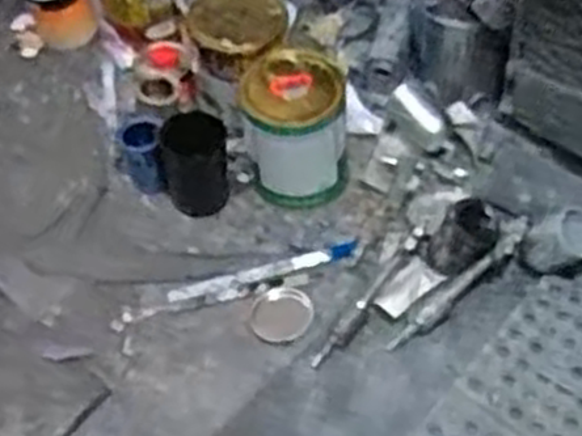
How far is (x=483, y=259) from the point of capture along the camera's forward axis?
144.9 centimetres

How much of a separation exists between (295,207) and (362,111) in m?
0.259

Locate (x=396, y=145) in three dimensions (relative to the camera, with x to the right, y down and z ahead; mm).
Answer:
(180, -123, 1667)

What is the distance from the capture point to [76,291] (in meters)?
1.585

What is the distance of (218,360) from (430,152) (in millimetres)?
496

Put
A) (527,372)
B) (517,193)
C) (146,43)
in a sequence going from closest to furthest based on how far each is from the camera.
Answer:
(527,372)
(517,193)
(146,43)

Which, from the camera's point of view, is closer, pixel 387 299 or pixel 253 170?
pixel 387 299

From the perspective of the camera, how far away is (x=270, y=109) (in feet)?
5.015

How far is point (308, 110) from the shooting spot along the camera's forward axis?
1484mm

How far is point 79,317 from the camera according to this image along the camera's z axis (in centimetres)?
154.7

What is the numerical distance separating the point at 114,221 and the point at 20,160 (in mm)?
239

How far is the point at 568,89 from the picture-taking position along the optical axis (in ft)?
5.018

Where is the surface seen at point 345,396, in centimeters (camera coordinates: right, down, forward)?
(8.0, 25.8, 142.7)

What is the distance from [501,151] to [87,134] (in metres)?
0.739

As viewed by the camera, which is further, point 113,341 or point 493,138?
point 493,138

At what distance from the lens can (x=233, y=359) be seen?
1475 mm

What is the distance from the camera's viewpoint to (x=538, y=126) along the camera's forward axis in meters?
1.640

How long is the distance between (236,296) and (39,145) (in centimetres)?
50.6

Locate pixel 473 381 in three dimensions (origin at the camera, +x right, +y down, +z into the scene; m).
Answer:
(0.266, 0.238, 1.411)

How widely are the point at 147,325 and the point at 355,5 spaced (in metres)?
0.710

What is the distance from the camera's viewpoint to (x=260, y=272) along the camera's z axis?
156.3 centimetres

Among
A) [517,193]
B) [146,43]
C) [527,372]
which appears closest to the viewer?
[527,372]

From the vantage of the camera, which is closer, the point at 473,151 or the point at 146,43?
the point at 473,151
